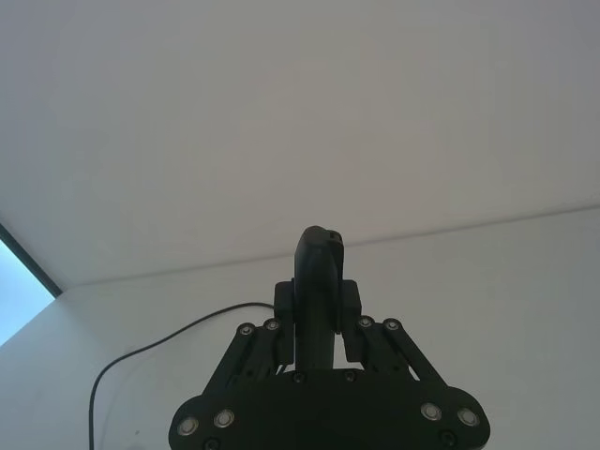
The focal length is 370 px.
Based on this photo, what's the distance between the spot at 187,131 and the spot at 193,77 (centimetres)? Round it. ~9 cm
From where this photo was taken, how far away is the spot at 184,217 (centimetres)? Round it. I'd estimate 69 cm.
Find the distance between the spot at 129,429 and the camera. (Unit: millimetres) Approximately 444 mm.
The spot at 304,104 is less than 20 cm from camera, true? No.
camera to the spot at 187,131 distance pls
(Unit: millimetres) The camera is 579 mm from the spot at 187,131.
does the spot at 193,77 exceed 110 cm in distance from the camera No.
